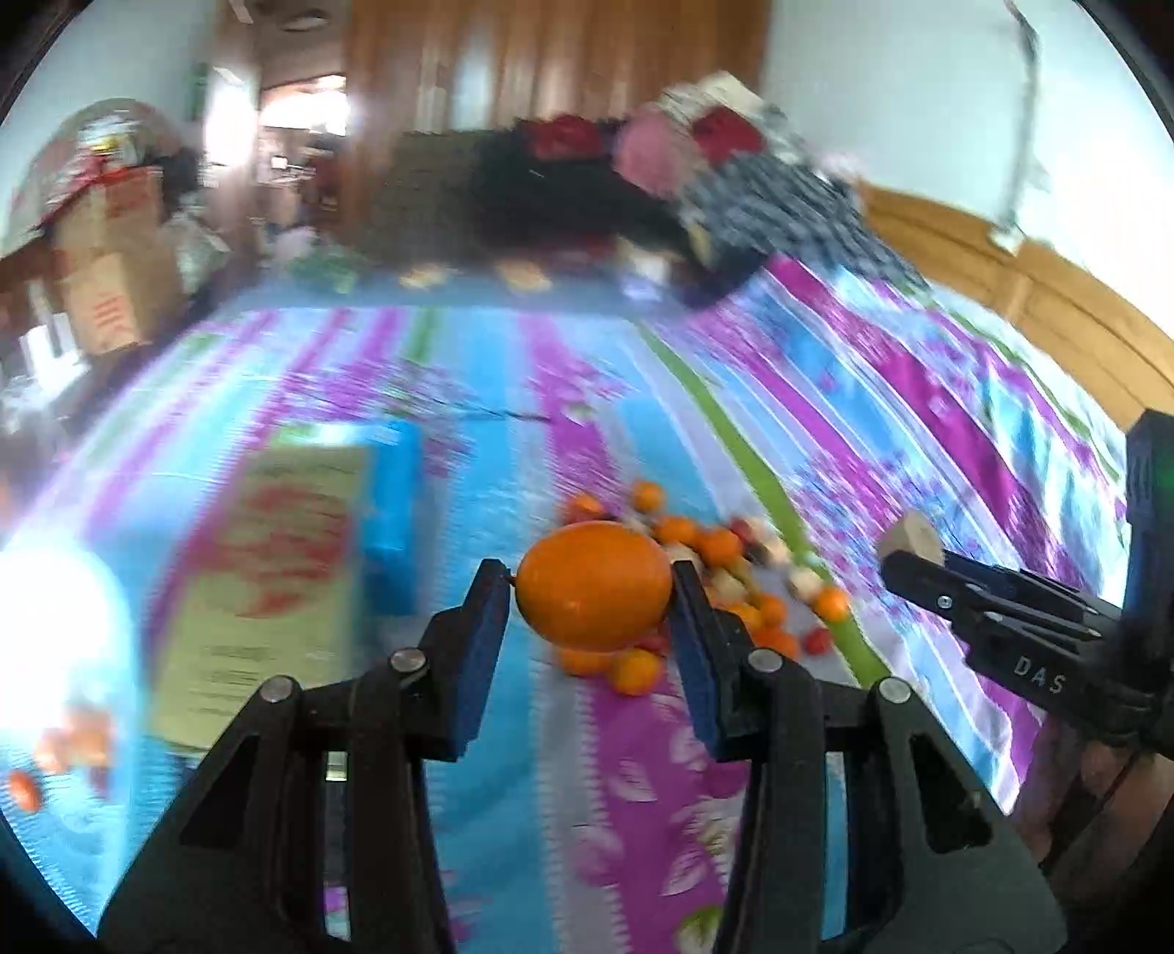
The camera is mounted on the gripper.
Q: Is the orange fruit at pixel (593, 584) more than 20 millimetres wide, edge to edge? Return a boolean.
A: True
